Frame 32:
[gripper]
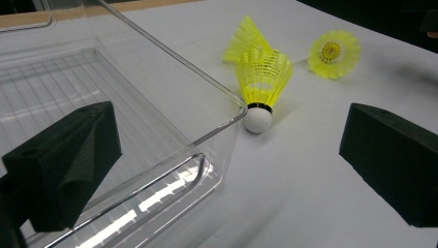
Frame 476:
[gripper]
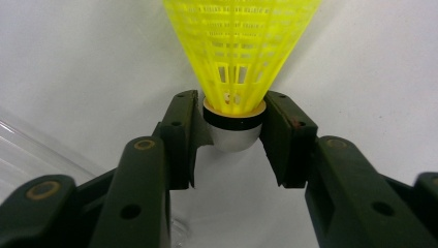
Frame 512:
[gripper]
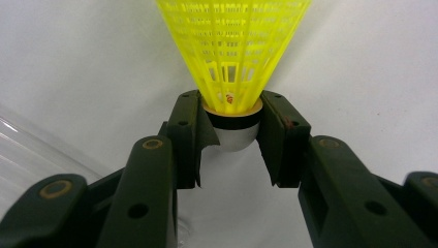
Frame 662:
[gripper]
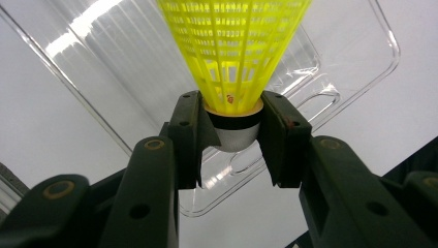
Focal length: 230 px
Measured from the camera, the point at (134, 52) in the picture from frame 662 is 7.0 in away.
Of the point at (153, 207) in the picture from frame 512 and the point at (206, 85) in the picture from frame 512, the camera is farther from the point at (206, 85) in the picture from frame 512.
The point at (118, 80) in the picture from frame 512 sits 4.1 in from the camera.
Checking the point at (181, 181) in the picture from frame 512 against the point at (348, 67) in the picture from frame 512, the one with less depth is the point at (181, 181) in the picture from frame 512.
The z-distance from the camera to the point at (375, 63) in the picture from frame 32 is 15.4 in.
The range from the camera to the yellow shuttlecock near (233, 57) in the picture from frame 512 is 3.0 in.
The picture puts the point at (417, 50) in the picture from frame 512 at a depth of 4.5 in.
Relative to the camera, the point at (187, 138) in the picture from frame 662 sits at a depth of 3.1 in.
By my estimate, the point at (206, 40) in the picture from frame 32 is 14.1 in from the camera.
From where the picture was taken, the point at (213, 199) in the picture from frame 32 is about 6.6 in away.
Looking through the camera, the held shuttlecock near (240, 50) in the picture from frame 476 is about 2.9 in away.
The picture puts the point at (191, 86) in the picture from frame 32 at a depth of 6.2 in.
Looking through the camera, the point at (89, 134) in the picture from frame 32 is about 2.7 in away.
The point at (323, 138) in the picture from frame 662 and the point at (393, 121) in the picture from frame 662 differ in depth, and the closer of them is the point at (323, 138) in the picture from frame 662.
